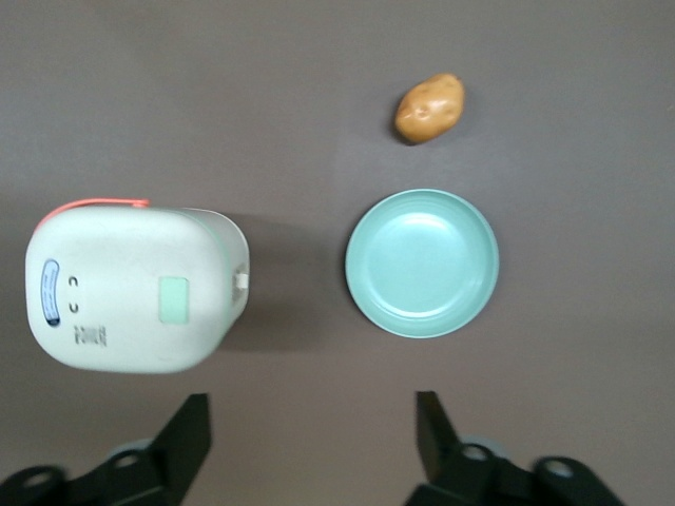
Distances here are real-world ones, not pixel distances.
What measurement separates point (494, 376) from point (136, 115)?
602 mm

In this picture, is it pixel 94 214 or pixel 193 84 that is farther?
pixel 193 84

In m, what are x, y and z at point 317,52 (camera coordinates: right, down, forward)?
(-0.031, -0.259, 0.519)

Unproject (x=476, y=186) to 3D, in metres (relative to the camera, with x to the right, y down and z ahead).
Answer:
(0.178, -0.090, 0.541)

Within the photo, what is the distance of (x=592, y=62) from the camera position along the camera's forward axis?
0.523m

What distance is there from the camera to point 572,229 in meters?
0.548

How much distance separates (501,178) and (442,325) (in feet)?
0.693

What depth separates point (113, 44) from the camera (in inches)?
20.34

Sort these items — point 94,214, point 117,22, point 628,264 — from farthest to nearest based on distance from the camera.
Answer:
1. point 628,264
2. point 117,22
3. point 94,214

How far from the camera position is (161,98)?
1.722 feet

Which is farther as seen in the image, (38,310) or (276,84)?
(276,84)

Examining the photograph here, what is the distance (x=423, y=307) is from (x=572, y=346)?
22.2cm

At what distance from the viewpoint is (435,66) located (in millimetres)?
522

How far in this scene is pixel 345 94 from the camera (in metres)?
0.526

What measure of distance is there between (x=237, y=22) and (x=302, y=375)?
47.7 centimetres

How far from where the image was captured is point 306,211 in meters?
0.544

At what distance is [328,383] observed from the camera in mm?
573

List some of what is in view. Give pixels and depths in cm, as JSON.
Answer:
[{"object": "brown potato", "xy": [429, 109], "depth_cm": 47.6}, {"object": "green plate", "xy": [421, 263], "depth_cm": 54.6}, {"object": "rice cooker", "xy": [132, 290], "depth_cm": 37.0}]
